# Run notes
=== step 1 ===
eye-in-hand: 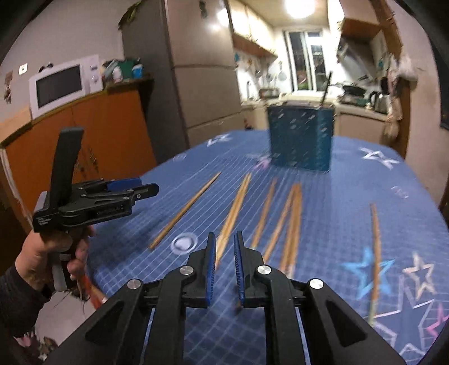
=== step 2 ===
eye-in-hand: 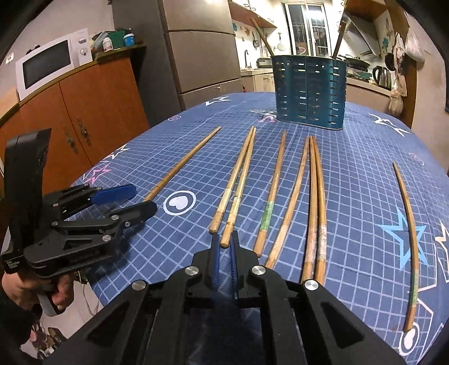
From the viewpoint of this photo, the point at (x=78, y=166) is 603 mm away.
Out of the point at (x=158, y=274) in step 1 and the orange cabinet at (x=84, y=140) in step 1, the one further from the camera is the orange cabinet at (x=84, y=140) in step 1.
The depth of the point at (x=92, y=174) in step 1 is 688 mm.
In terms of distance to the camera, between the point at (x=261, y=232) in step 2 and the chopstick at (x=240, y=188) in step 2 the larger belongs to the chopstick at (x=240, y=188) in step 2.
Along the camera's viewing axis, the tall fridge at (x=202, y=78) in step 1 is 815 mm out.
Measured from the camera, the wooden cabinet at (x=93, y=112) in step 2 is 583 mm away.
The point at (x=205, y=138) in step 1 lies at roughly 944 mm from the camera.
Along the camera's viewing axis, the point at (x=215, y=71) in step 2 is 820 mm out.
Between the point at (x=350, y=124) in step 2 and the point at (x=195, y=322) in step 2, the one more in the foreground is the point at (x=195, y=322) in step 2.
